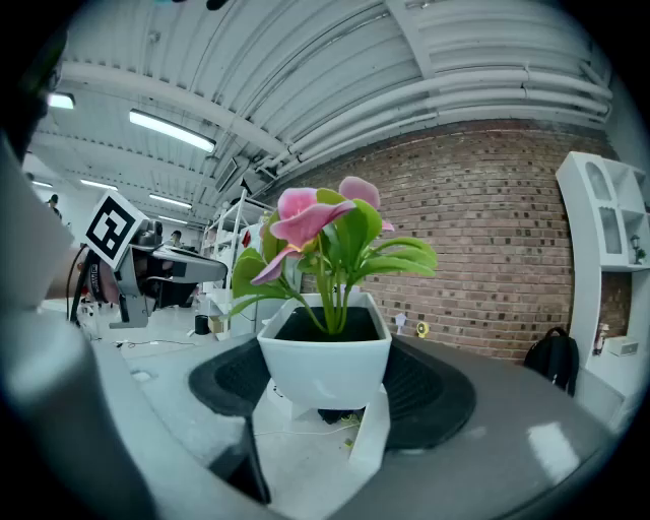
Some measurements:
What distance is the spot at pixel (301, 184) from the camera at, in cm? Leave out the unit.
205.6

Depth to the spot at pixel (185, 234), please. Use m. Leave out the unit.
4.150

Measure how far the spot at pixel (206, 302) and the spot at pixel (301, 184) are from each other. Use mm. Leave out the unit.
2285

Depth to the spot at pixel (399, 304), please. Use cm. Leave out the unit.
106.0

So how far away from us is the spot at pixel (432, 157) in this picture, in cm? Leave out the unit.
101.2

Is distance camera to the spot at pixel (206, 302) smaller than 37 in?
No.

